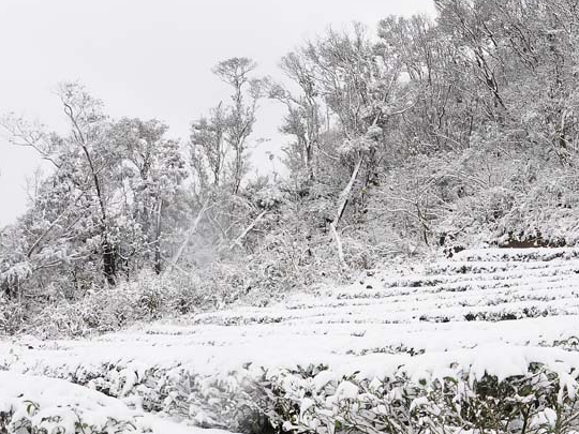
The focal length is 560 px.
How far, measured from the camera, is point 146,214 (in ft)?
85.7

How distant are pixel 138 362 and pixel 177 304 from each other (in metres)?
11.5

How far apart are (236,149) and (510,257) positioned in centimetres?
1638

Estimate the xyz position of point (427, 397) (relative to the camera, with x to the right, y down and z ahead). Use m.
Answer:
(0.83, 1.07, 3.35)

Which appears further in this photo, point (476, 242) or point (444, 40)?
point (444, 40)

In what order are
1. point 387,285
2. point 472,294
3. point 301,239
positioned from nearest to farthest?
point 472,294, point 387,285, point 301,239

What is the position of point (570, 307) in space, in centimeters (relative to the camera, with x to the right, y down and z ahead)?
(423, 136, 813)

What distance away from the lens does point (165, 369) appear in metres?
6.09

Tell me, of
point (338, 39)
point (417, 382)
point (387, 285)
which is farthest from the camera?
point (338, 39)

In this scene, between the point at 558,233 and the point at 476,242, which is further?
the point at 476,242

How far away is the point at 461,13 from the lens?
22999 millimetres

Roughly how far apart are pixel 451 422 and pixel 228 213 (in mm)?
24399

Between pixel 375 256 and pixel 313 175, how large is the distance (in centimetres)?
952

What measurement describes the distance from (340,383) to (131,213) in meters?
22.5

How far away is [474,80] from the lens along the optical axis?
24.2m

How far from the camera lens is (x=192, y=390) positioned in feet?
18.8

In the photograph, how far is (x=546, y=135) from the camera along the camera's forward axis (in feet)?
65.3

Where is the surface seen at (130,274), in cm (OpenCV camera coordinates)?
(-654, 235, 2447)

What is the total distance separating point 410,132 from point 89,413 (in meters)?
24.7

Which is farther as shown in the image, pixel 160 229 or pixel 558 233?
pixel 160 229

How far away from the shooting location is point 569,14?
62.9 feet

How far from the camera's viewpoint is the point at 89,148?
24207mm

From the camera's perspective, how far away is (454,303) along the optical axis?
10.6 m
